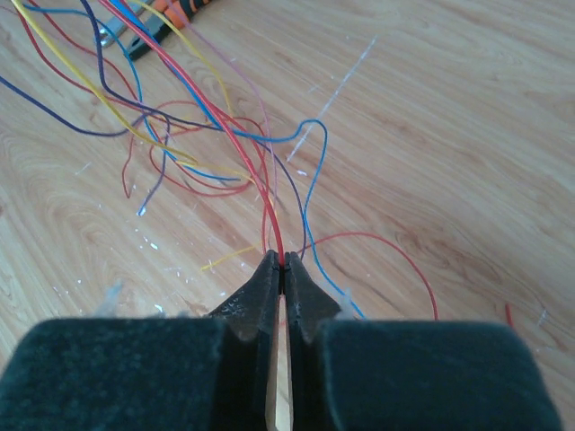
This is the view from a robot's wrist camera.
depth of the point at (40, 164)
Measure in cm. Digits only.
38.5
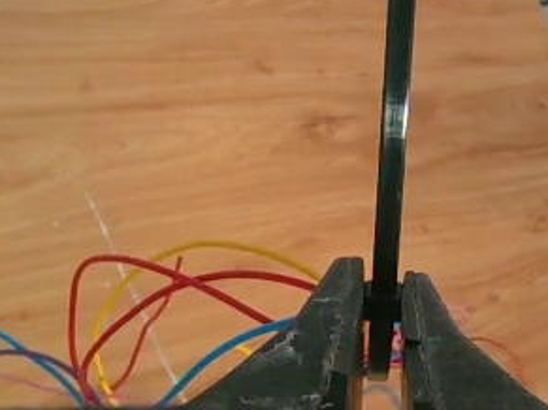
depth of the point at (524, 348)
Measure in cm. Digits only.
60.4
